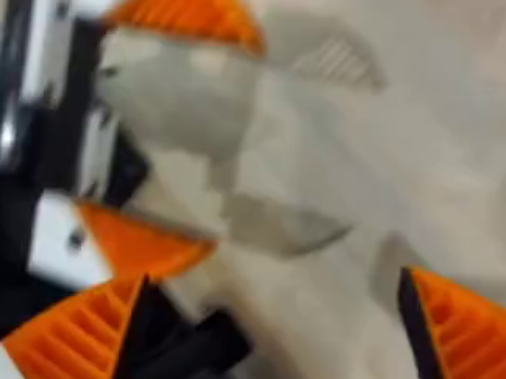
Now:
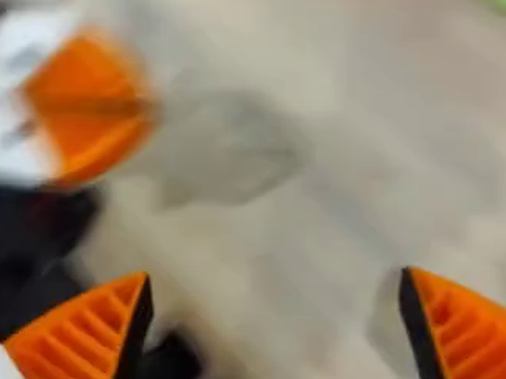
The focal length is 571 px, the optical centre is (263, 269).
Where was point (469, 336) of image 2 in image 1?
on the gripper
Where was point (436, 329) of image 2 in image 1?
on the gripper
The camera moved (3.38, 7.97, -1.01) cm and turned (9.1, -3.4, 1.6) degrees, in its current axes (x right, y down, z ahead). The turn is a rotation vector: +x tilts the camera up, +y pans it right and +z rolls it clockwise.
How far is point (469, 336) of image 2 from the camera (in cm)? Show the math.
Match in image 1: it moves with the camera, so can't triangulate
Depth by eye ~ 15.4 cm
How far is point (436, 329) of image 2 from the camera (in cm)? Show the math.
Match in image 1: it moves with the camera, so can't triangulate
Depth by eye ~ 15.9 cm
